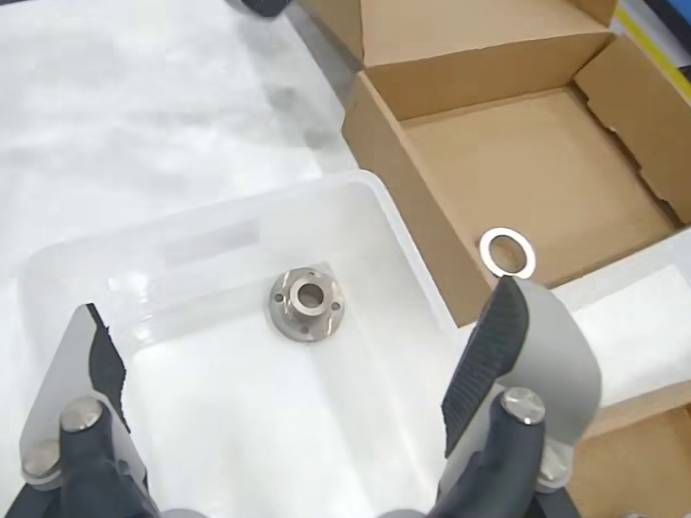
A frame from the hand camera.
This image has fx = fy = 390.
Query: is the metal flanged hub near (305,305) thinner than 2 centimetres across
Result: No.
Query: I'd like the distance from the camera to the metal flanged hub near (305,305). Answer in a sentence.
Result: The metal flanged hub near (305,305) is at a depth of 0.285 metres.
